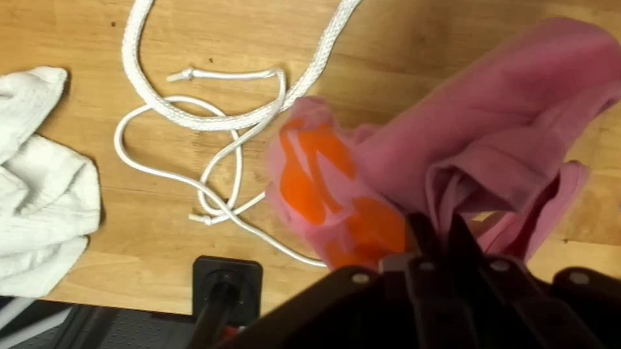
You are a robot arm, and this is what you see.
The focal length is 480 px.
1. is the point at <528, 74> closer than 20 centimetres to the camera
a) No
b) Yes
b
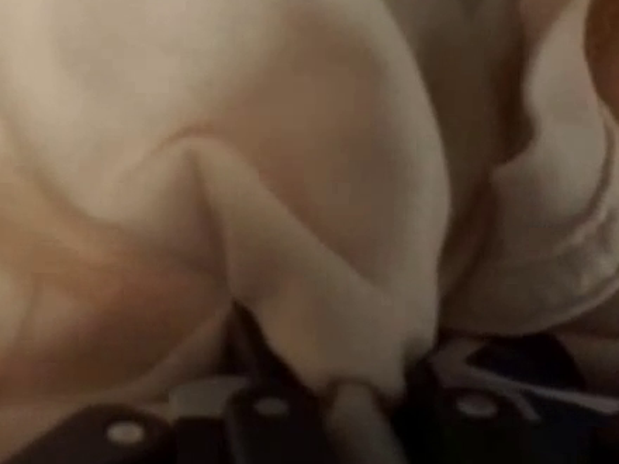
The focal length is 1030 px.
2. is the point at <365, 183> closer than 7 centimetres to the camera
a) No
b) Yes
a
